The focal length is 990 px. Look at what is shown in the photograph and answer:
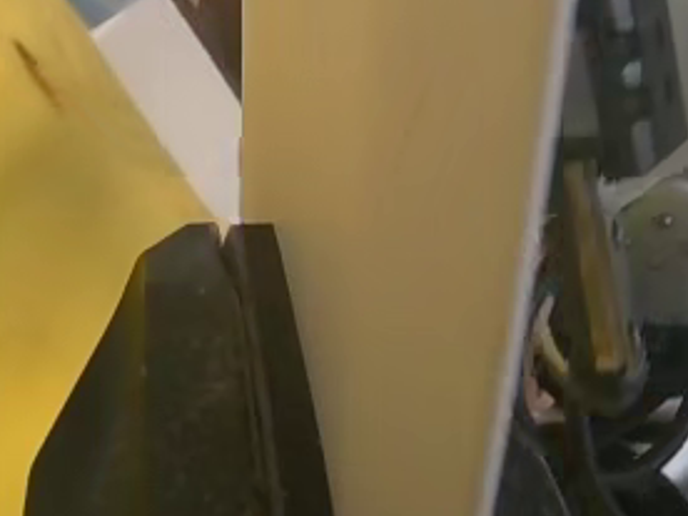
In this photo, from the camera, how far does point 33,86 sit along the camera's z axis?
35.8 centimetres

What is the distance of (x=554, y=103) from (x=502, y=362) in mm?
13

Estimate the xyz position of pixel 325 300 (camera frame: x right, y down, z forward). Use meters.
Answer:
(-0.001, 0.003, 0.066)

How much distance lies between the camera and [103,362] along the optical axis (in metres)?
0.071

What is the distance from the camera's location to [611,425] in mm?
348

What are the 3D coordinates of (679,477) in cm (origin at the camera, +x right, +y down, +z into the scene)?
(11.4, 7.5, 37.4)

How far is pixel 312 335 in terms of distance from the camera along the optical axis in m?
0.068

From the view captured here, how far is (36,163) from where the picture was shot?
1.067ft

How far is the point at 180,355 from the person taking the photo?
68 millimetres

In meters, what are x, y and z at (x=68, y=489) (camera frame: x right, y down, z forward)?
(-0.018, 0.015, 0.064)

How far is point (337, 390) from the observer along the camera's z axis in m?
0.064

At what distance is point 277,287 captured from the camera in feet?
0.246

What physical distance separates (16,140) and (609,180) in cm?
20.0

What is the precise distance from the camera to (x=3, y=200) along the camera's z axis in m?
0.290
